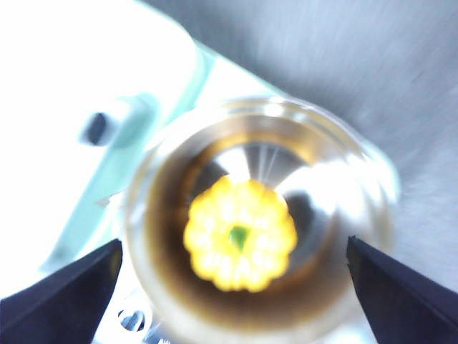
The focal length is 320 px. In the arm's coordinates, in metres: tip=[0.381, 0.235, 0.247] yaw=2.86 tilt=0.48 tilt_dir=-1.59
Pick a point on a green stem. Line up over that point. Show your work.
Green stem: at (240, 234)
Spot straight below the gripper: (253, 227)
Error right in the image ~ -0.010 m
Error up in the image ~ -0.005 m
Image right, in the arm's axes = (cos(yaw), sin(yaw)) = (cos(2.86), sin(2.86)) = (-0.961, 0.278)
Image up, in the arm's axes = (-sin(yaw), cos(yaw)) = (-0.278, -0.961)
Move = error right * image right + error up * image up = -0.010 * (-0.961, 0.278) + (-0.005) * (-0.278, -0.961) = (0.011, 0.002) m
New position = tip + move = (0.381, 0.235) + (0.011, 0.002) = (0.392, 0.237) m
Length of the move = sqrt(0.011**2 + 0.002**2) = 0.011 m
Lined up before moving (within 0.02 m)? 0.011 < 0.02, so yes
